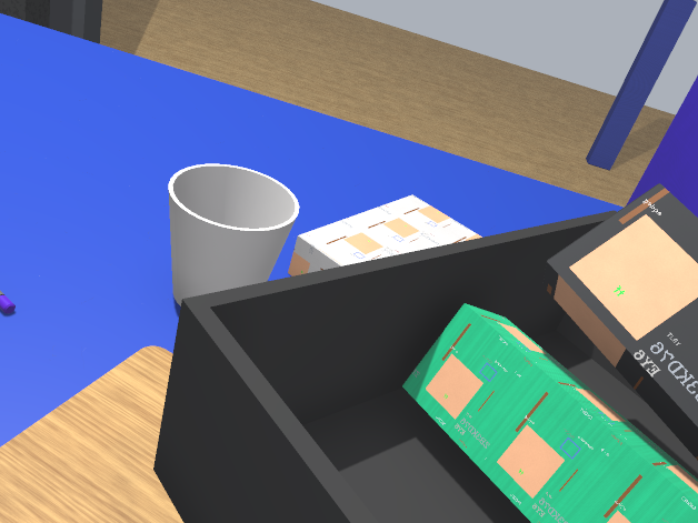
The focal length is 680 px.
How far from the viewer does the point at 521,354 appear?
0.401 m

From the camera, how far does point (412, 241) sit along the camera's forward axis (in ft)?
1.937

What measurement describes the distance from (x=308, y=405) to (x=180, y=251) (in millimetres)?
139

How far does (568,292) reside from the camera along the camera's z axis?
16.23 inches

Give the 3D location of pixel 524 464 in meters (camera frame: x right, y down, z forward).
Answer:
(0.099, 0.115, 0.387)

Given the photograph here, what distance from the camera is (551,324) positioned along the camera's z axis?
0.588m

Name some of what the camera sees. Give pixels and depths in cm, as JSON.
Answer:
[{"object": "cup", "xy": [218, 245], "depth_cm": 44.7}]

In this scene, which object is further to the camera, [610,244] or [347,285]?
[610,244]

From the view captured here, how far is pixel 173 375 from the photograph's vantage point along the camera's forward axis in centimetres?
33.6

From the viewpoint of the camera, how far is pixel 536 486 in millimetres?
380

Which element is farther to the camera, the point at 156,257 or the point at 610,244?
the point at 156,257

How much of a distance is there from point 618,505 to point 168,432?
0.236 m

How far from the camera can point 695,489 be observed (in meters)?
0.363

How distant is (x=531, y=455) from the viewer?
38.5cm

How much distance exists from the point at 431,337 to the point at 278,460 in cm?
21.5

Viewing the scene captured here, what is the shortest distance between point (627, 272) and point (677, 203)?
56 millimetres

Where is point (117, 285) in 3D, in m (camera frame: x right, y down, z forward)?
(-0.169, 0.018, 0.499)

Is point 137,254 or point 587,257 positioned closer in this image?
point 587,257
